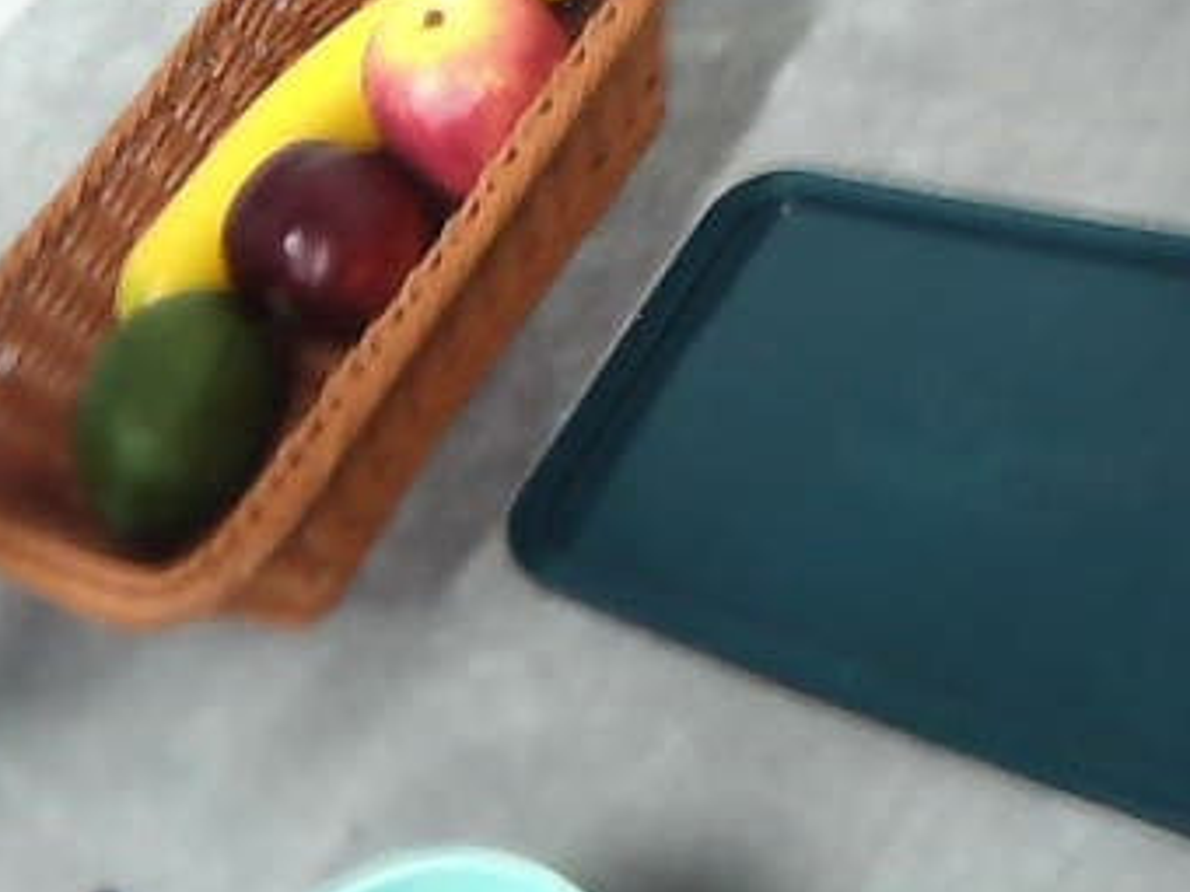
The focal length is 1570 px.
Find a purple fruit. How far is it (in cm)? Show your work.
Pixel: (327, 232)
Edges: (268, 310), (383, 152)
Apparent size = √((383 - 268)² + (310 - 152)²) = 195 px
Physical size ≈ 6.3 cm
Distance from the camera = focal length · physical size / apparent size = 1570 · 6.3 / 195 = 50.7 cm
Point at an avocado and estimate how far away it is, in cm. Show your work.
Pixel: (176, 414)
Edges: (88, 499), (261, 325)
Apparent size = √((261 - 88)² + (499 - 325)²) = 245 px
Physical size ≈ 7.7 cm
Distance from the camera = focal length · physical size / apparent size = 1570 · 7.7 / 245 = 49.3 cm
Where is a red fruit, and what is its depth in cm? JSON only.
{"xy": [460, 61], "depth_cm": 49.3}
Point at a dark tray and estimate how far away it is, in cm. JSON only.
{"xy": [1083, 494], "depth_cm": 40.5}
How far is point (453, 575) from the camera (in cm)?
47.7
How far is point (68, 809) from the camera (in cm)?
48.6
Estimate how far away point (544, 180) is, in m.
0.495
